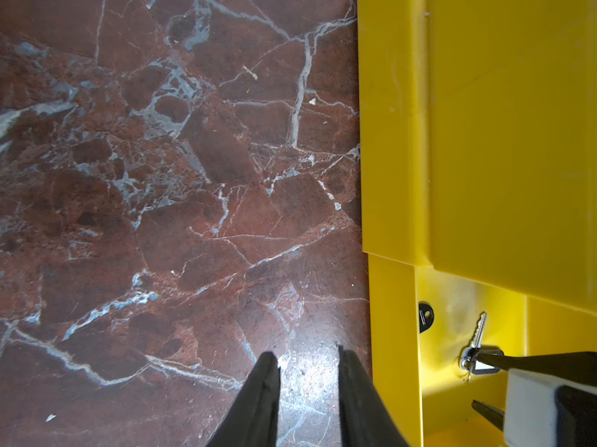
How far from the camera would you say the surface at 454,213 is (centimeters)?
11.3cm
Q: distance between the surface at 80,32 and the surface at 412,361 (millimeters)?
279mm
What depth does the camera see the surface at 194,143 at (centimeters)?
17.5cm
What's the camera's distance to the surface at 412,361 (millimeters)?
152mm
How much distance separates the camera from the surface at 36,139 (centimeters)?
15.4cm
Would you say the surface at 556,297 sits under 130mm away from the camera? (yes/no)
yes
